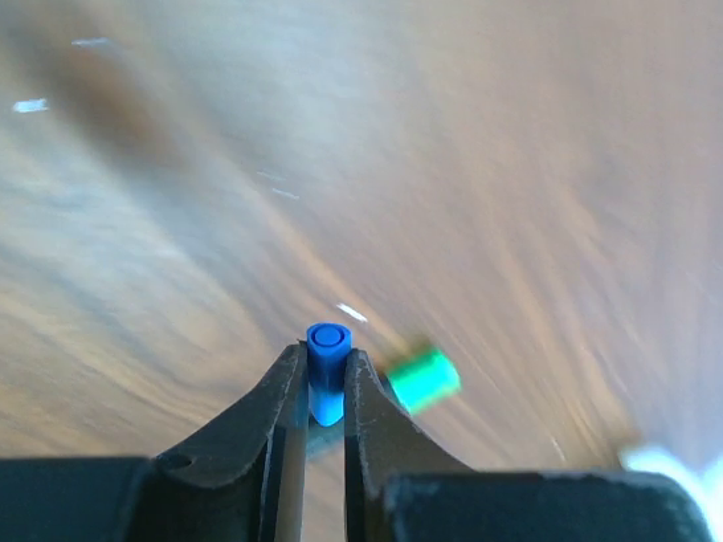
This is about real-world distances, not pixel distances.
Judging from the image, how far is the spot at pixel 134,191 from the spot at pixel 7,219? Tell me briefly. About 1.6 inches.
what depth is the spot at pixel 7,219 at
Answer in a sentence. The depth is 6.5 inches.
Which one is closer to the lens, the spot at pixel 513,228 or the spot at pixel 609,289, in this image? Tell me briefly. The spot at pixel 513,228.
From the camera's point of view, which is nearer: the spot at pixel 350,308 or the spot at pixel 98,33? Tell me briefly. Closer: the spot at pixel 98,33
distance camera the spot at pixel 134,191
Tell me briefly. About 6.9 inches.
